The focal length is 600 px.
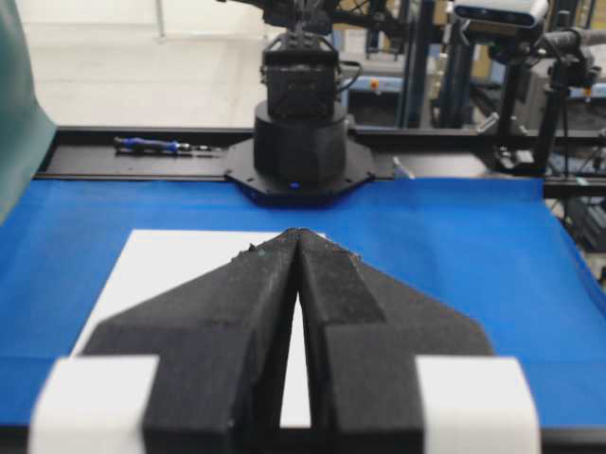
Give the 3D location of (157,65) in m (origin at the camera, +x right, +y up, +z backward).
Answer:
(-0.747, 0.858, -3.266)

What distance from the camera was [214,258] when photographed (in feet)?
2.15

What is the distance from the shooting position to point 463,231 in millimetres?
703

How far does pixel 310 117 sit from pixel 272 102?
4.8 centimetres

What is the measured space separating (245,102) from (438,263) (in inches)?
107.35

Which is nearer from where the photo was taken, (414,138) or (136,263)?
(136,263)

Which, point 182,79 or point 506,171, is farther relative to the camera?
point 182,79

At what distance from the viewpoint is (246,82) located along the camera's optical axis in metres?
3.04

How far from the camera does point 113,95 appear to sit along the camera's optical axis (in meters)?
2.88

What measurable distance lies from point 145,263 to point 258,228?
0.56 metres

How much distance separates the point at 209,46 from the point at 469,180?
10.092ft

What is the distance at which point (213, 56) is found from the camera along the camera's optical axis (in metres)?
3.42

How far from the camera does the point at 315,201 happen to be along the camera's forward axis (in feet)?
2.46

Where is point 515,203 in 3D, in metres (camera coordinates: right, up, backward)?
(0.259, 0.030, -0.752)

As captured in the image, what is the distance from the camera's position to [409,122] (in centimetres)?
171.1

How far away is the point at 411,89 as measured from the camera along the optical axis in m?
1.67

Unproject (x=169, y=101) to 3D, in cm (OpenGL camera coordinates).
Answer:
(-58.5, 57.4, -280.6)

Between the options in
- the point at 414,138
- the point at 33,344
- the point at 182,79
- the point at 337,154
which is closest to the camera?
the point at 33,344

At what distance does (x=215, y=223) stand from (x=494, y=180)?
340 mm

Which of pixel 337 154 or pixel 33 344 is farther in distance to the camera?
pixel 337 154

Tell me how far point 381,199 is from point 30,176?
445 mm

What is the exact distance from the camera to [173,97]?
9.341ft

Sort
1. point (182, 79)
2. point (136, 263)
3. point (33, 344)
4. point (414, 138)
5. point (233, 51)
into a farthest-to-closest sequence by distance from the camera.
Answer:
1. point (233, 51)
2. point (182, 79)
3. point (414, 138)
4. point (136, 263)
5. point (33, 344)
